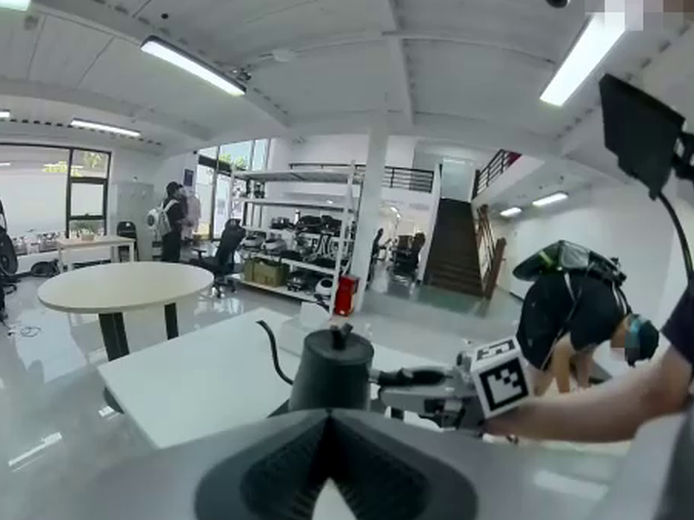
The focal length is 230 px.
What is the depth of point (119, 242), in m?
2.614
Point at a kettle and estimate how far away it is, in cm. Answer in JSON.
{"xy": [333, 371], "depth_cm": 28.6}
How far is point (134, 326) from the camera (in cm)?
205.4
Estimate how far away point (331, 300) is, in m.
2.980
